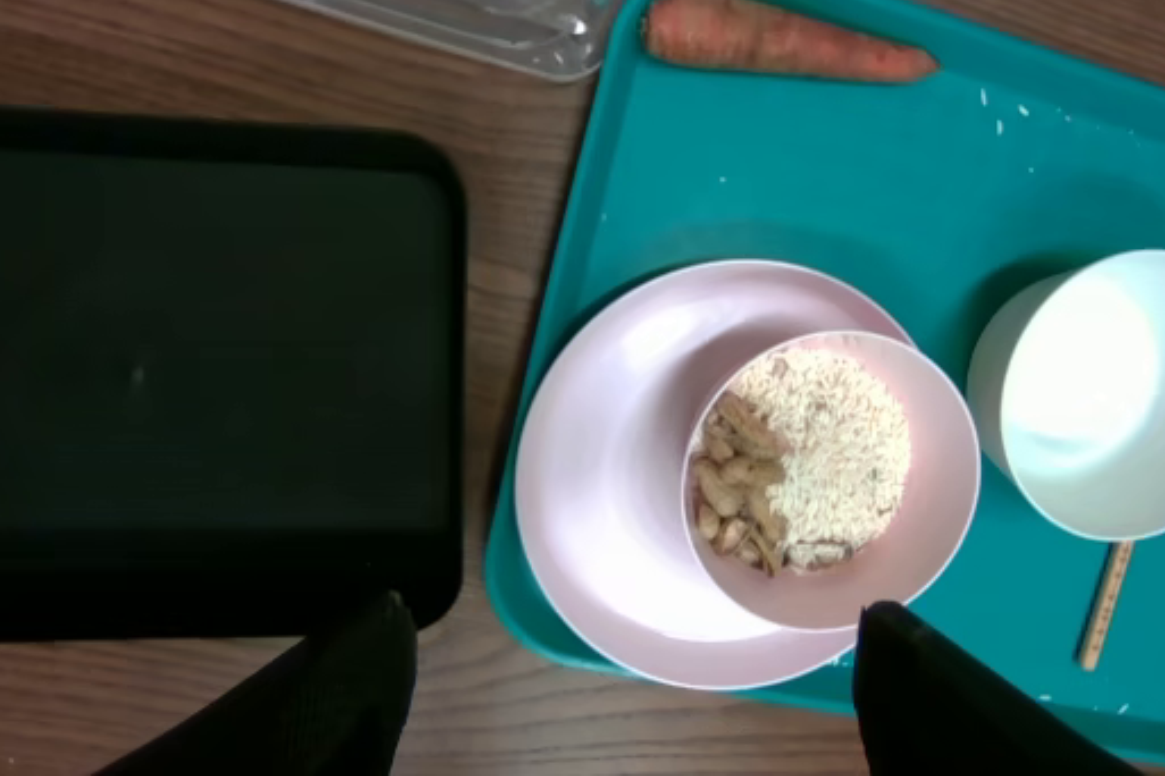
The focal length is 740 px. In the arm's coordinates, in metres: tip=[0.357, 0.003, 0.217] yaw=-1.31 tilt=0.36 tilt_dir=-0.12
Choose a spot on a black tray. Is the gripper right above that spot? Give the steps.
Black tray: at (189, 275)
Where the gripper would land: (564, 391)
Gap right in the image: about -0.146 m
Gap up in the image: about 0.043 m
Image right, in the arm's axes = (cos(yaw), sin(yaw)) = (cos(-1.31), sin(-1.31)) = (0.258, -0.966)
Image up, in the arm's axes = (-sin(yaw), cos(yaw)) = (0.966, 0.258)
Move = gap right * image right + gap up * image up = -0.146 * (0.258, -0.966) + 0.043 * (0.966, 0.258) = (0.004, 0.152) m
New position = tip + move = (0.357, 0.003) + (0.004, 0.152) = (0.361, 0.155) m
Length of the move = sqrt(0.004^2 + 0.152^2) = 0.152 m
Lined up (within 0.02 m)? 0.152 >= 0.02, so no
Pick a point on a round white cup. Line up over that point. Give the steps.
Round white cup: at (1118, 368)
Where the gripper would land: (564, 391)
Gap right in the image: about 0.253 m
Gap up in the image: about 0.007 m
Image right, in the arm's axes = (cos(yaw), sin(yaw)) = (cos(-1.31), sin(-1.31)) = (0.258, -0.966)
Image up, in the arm's axes = (-sin(yaw), cos(yaw)) = (0.966, 0.258)
Move = gap right * image right + gap up * image up = 0.253 * (0.258, -0.966) + 0.007 * (0.966, 0.258) = (0.072, -0.243) m
New position = tip + move = (0.357, 0.003) + (0.072, -0.243) = (0.429, -0.240) m
Length of the move = sqrt(0.072^2 + (-0.243)^2) = 0.253 m
Lined up before the move (within 0.02 m)? 0.253 >= 0.02, so no
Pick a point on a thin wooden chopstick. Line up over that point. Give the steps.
Thin wooden chopstick: at (1102, 613)
Where the gripper would land: (564, 391)
Gap right in the image: about 0.263 m
Gap up in the image: about -0.115 m
Image right, in the arm's axes = (cos(yaw), sin(yaw)) = (cos(-1.31), sin(-1.31)) = (0.258, -0.966)
Image up, in the arm's axes = (-sin(yaw), cos(yaw)) = (0.966, 0.258)
Move = gap right * image right + gap up * image up = 0.263 * (0.258, -0.966) + (-0.115) * (0.966, 0.258) = (-0.043, -0.284) m
New position = tip + move = (0.357, 0.003) + (-0.043, -0.284) = (0.314, -0.281) m
Length of the move = sqrt((-0.043)^2 + (-0.284)^2) = 0.287 m
Lined up before the move (within 0.02 m)? 0.287 >= 0.02, so no
